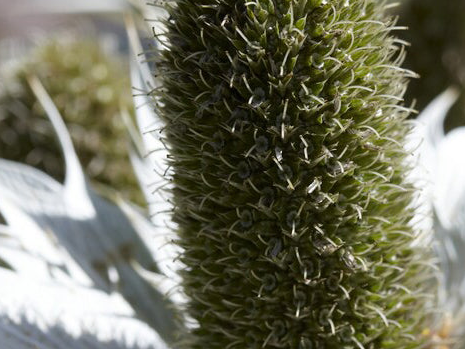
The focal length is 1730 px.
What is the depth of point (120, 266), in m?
0.151
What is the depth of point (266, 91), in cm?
13.0
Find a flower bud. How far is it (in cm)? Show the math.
Position in the image: (79, 108)
Opposite edges: (15, 62), (139, 192)
Size in the image = √((139 - 15)² + (192 - 62)²) = 180 px
Physical size ≈ 1.7 cm
Depth = focal length × physical size / size in the image = 1730 × 1.7 / 180 = 16.3 cm
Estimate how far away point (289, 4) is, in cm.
12.8
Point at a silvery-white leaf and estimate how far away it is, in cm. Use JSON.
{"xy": [48, 337], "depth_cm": 14.0}
